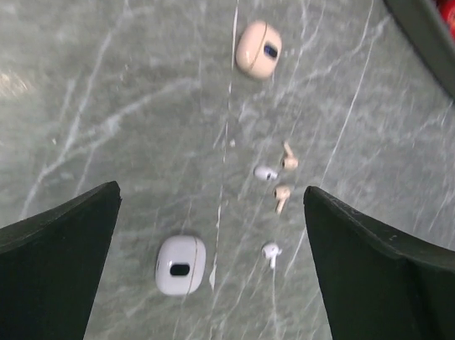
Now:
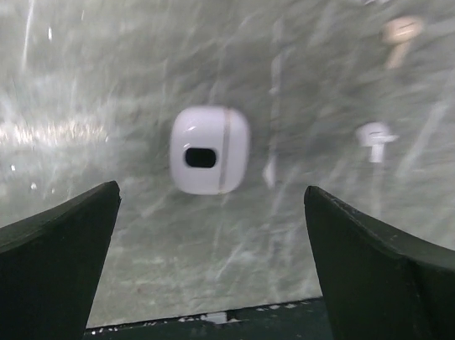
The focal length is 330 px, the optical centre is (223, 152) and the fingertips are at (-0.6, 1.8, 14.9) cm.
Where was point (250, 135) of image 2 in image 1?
[206, 254]
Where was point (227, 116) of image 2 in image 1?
[196, 243]
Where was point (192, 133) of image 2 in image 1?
[176, 254]
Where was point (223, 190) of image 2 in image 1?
[189, 291]
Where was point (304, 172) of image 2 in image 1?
[232, 276]
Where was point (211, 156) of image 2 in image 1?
[187, 268]
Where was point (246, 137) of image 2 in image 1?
[205, 255]
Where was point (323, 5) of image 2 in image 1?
[244, 178]
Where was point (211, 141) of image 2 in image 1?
[187, 258]
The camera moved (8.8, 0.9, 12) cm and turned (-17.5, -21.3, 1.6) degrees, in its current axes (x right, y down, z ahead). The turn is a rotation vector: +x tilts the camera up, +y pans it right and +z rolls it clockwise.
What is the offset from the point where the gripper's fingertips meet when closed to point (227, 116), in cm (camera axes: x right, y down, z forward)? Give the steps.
Match in image 1: (196, 243)
Lens distortion: small
Without the rotation = (196, 243) rotated by (17.5, 21.3, -1.6) degrees = (322, 139)
Shift in x = 322 - 227 = 95 px
Pixels from centre = 322 - 223 = 99 px
Depth = (focal length × move right - pixels from centre × move ahead) / shift = (330 × 8.8 - 99 × 12) / 95 = (2904 - 1188) / 95 = 1716 / 95 = 18.1 cm
Right of the camera = (x - centre x) × depth / focal length = (227 - 223) × 18.1 / 330 = 0.2 cm
Down from the camera = (y - centre y) × depth / focal length = (116 - 152) × 18.1 / 330 = -2.0 cm
Offset = (right, down, depth) - fingertips = (0.2, -2.0, 18.1) - (-0.6, 1.8, 14.9) = (0.8, -3.8, 3.2) cm
Would the fingertips close on that exact spot? no
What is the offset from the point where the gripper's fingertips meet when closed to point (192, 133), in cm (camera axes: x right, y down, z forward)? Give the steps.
Match in image 1: (176, 254)
Lens distortion: small
Without the rotation = (176, 254) rotated by (17.5, 21.3, -1.6) degrees = (302, 149)
Shift in x = 302 - 192 = 110 px
Pixels from centre = 302 - 223 = 79 px
Depth = (focal length × move right - pixels from centre × move ahead) / shift = (330 × 8.8 - 79 × 12) / 110 = (2904 - 948) / 110 = 1956 / 110 = 17.8 cm
Right of the camera = (x - centre x) × depth / focal length = (192 - 223) × 17.8 / 330 = -1.7 cm
Down from the camera = (y - centre y) × depth / focal length = (133 - 152) × 17.8 / 330 = -1.0 cm
Offset = (right, down, depth) - fingertips = (-1.7, -1.0, 17.8) - (-0.6, 1.8, 14.9) = (-1.1, -2.8, 2.9) cm
Would the fingertips close on that exact spot? no
